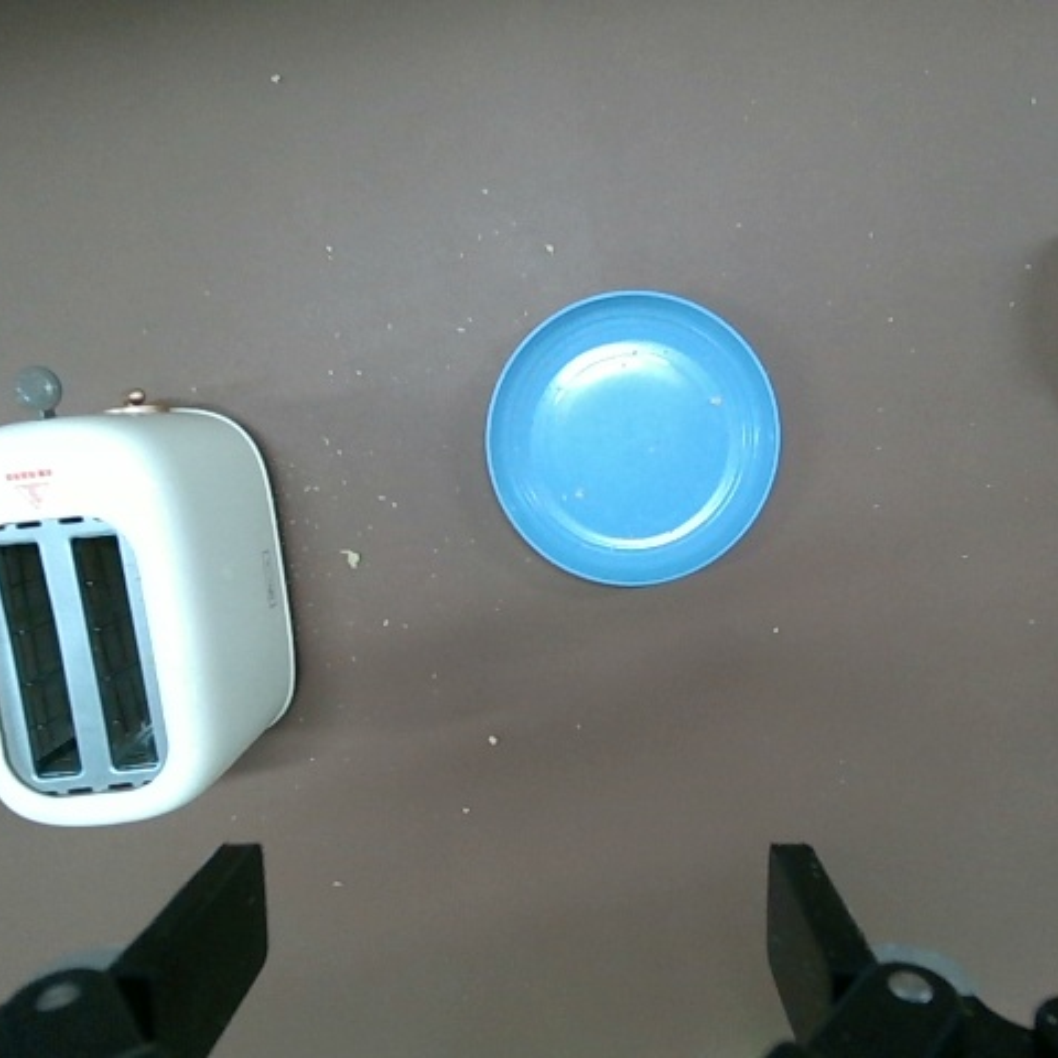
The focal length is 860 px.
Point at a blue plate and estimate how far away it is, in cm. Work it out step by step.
Position in the image: (633, 413)
Edges: (633, 292), (633, 585)
Size in pixels = 585 - 292 = 293 px
Real size ≈ 19.9 cm
Depth = focal length * real size / size in pixels = 860 * 19.9 / 293 = 58.4 cm
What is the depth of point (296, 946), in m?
0.65
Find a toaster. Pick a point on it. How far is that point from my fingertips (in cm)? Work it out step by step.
Where the fingertips would meet: at (520, 861), depth ≈ 16.4 cm
Toaster: at (109, 552), depth ≈ 46.3 cm
Ahead = object depth - fingertip depth = 46.3 - 16.4 = 29.9 cm
Right of the fingertips ≈ -24.3 cm
Down from the fingertips ≈ -5.5 cm
Distance = sqrt(ahead^2 + right^2 + down^2) = sqrt(29.9^2 + (-24.3)^2 + (-5.5)^2) = 38.9 cm
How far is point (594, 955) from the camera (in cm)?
65.9
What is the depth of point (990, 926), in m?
0.67
